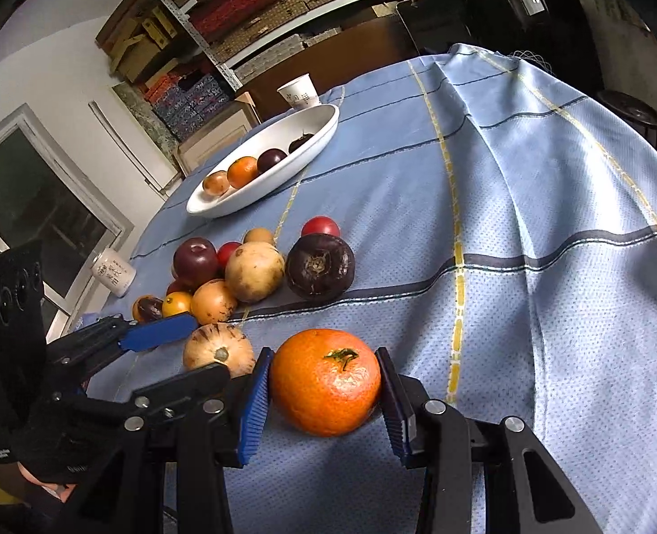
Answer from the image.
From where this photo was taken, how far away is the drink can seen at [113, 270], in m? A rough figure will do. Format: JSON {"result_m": 0.39}
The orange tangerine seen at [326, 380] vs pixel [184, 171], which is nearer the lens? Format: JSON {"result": "orange tangerine seen at [326, 380]"}
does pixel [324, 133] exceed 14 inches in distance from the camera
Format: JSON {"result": false}
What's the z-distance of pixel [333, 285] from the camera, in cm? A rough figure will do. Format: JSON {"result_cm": 15}
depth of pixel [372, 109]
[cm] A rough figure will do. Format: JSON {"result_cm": 36}
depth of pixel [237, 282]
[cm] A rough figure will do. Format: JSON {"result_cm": 18}
